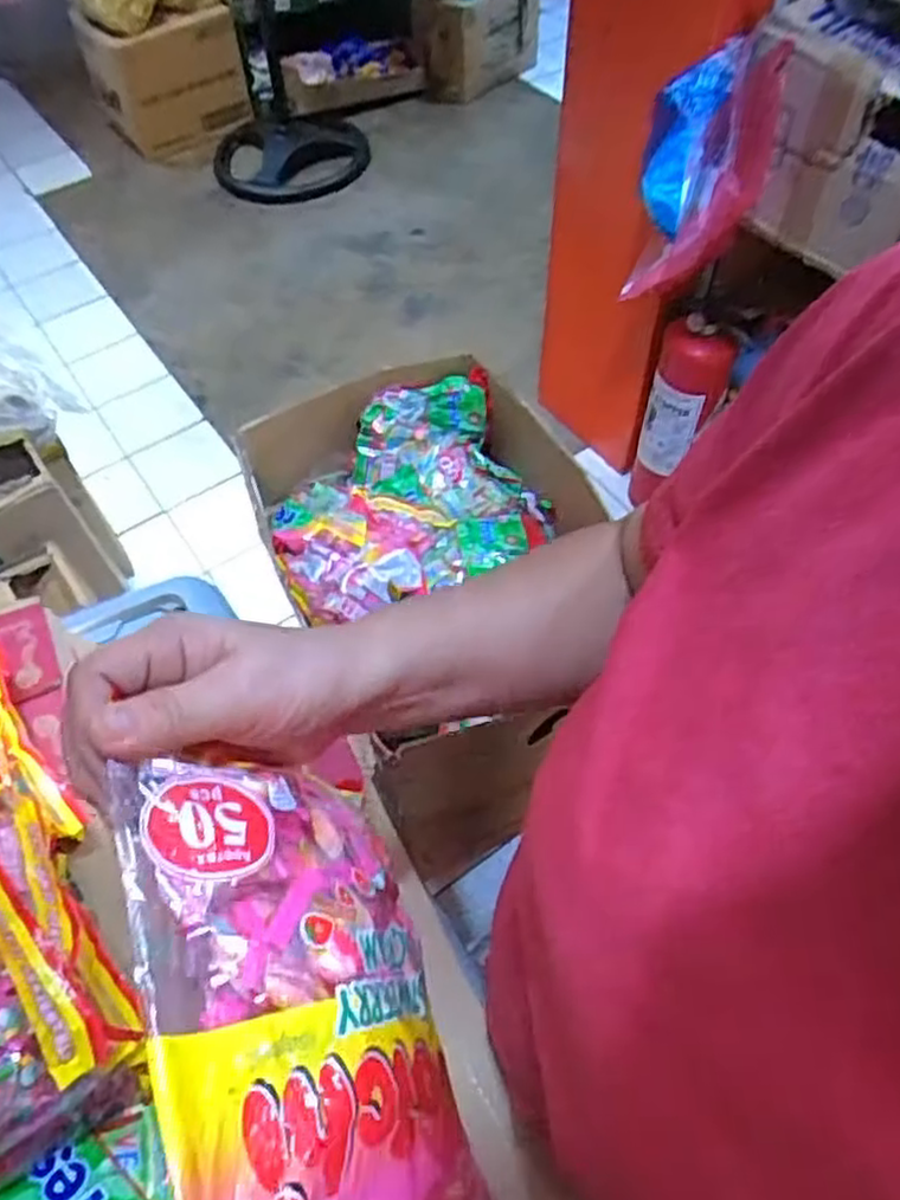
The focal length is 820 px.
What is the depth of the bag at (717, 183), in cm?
115.6
